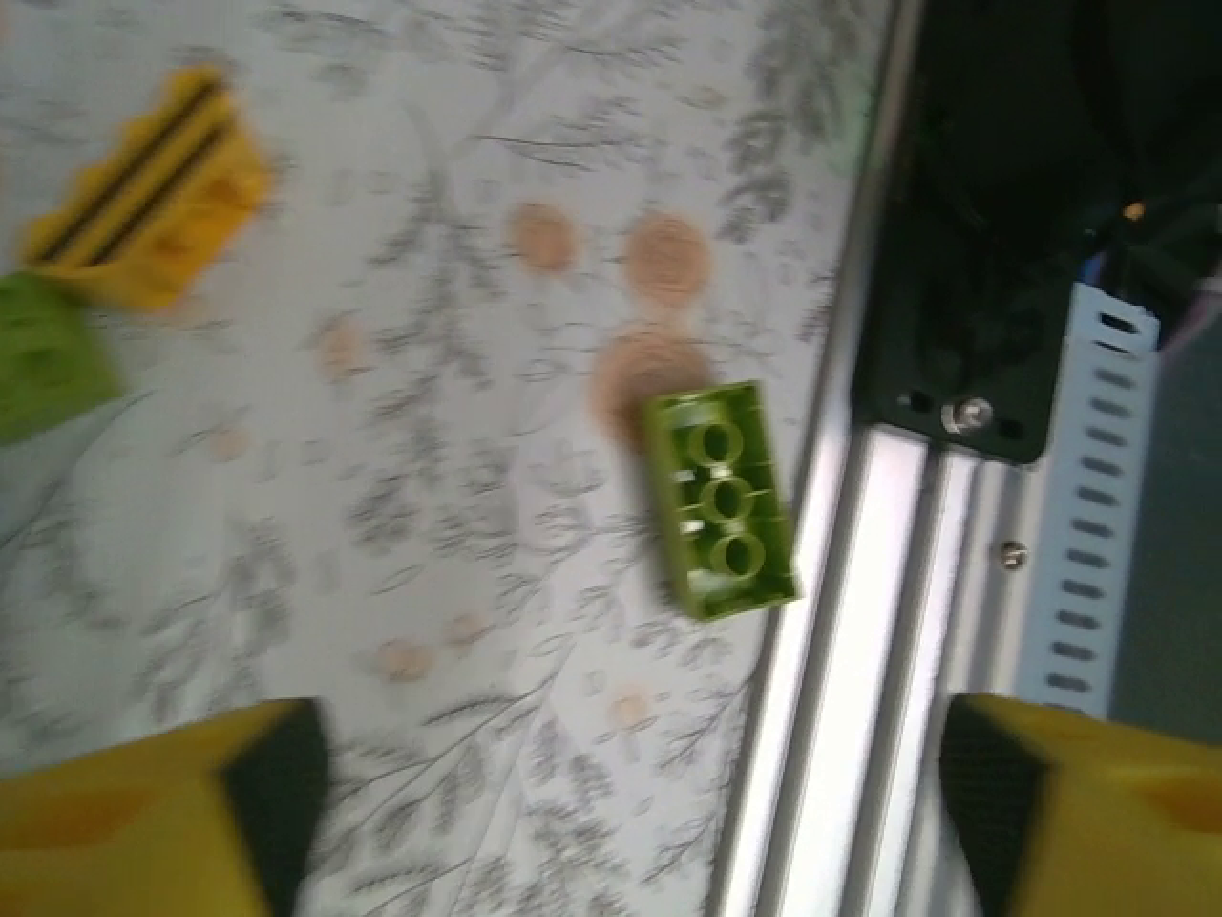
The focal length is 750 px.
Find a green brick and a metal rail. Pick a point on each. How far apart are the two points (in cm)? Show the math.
Green brick: pixel (722, 501), depth ≈ 21.3 cm
Metal rail: pixel (898, 631), depth ≈ 24.2 cm
Gap in the image plane ≈ 7.6 cm
Depth gap = 24.2 - 21.3 = 2.9 cm
Total distance = √(gap in the image plane² + depth gap²) = √(7.6² + 2.9²) = 8.1 cm
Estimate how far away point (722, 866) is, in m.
0.22
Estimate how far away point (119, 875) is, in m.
0.06
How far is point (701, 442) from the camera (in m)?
0.21
